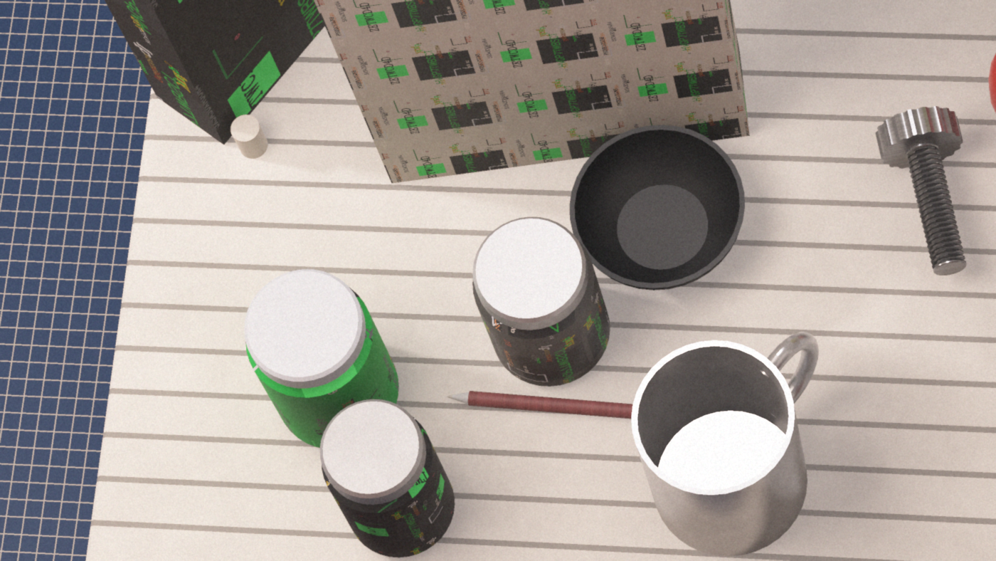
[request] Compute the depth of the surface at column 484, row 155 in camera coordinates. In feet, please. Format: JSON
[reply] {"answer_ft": 7.3}
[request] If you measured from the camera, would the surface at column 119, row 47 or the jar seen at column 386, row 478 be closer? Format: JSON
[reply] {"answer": "jar seen at column 386, row 478"}
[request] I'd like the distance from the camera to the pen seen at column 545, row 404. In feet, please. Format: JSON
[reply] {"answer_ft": 7.2}
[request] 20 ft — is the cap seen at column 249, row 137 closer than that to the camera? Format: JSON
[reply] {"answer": true}
